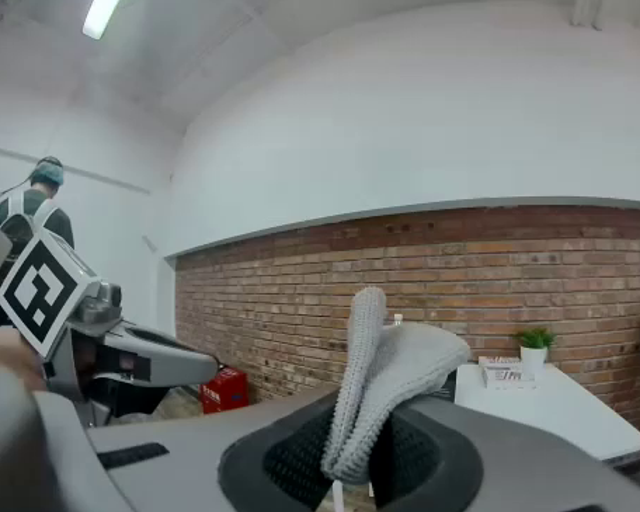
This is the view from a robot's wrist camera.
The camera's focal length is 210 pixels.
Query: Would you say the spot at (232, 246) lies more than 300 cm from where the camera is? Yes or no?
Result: No.
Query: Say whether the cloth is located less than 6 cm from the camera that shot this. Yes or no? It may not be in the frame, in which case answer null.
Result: No.
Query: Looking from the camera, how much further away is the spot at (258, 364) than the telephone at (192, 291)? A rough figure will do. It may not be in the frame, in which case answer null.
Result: null
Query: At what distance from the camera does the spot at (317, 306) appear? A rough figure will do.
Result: 114 cm.
